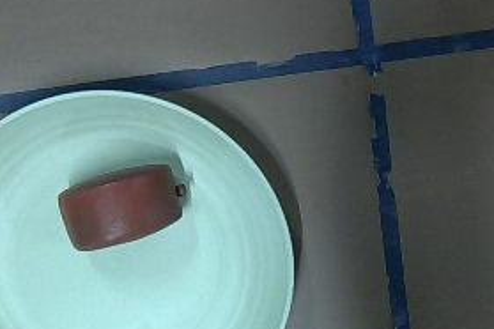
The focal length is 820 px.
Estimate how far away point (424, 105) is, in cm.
46.8
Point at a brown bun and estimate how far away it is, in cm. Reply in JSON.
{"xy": [119, 209], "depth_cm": 42.5}
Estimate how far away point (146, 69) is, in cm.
45.7
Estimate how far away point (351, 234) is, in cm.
48.0
